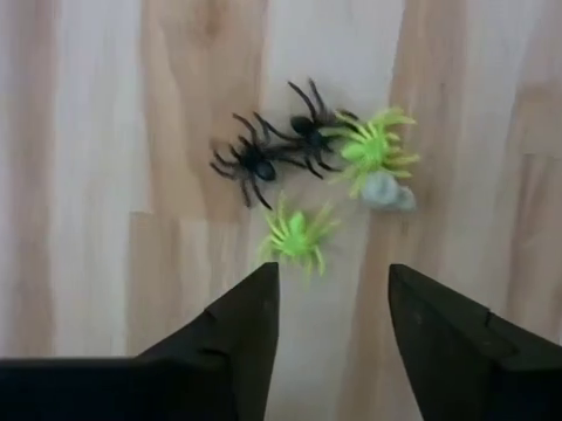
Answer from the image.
Estimate how far from the lens the yellow-green spider seen at (x=296, y=235) is. (Unit: inches) Tell me briefly.

Roughly 5.5 inches from the viewpoint.

Which of the surface at (x=433, y=373) and the surface at (x=122, y=252) is the camera farther from? Tell me briefly.

I'd go with the surface at (x=122, y=252).

Is the gap between the camera and the surface at (x=356, y=347) smaller than 8 inches? (Y/N)

Y.

Say whether the surface at (x=197, y=263) is located less than 2.3 inches from the camera that shot this. (Y/N)

N.

Find the depth of the surface at (x=327, y=195). (Unit: inches) Tell me briefly.

Roughly 5.4 inches from the viewpoint.

Tell me the distance between the surface at (x=327, y=195) and the yellow-green spider seen at (x=296, y=235). (Unit: inches) Tell me briefly.

It's about 0.7 inches.

